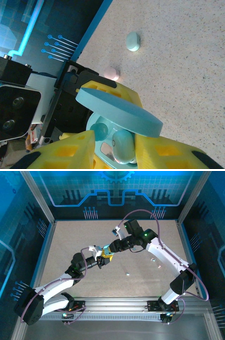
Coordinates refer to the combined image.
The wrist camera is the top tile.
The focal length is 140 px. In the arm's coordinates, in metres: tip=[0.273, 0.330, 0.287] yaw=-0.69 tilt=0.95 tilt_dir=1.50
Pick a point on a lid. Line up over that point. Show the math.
Lid: pixel (119, 111)
Going straight down, the gripper lands at: (114, 137)
Gap right in the picture ≈ 0.017 m
Gap up in the picture ≈ 0.015 m
Picture right, in the arm's axes = (cos(yaw), sin(yaw)) = (cos(-0.69), sin(-0.69)) = (0.771, -0.637)
Picture up, in the arm's axes = (-sin(yaw), cos(yaw)) = (0.637, 0.771)
Move = gap right × picture right + gap up × picture up = 0.017 × (0.771, -0.637) + 0.015 × (0.637, 0.771) = (0.023, 0.001) m
Target = tip + move = (0.273, 0.330) + (0.023, 0.001) = (0.296, 0.331) m
Distance to move = √(0.023² + 0.001²) = 0.023 m
Lined up before moving (within 0.02 m)? 0.023 ≥ 0.02, so no
